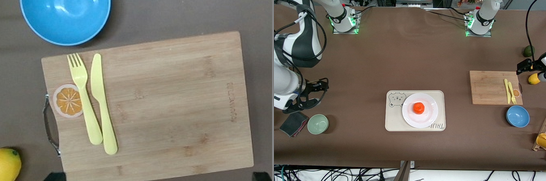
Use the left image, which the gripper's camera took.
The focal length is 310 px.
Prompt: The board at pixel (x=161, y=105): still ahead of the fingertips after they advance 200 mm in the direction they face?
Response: Yes

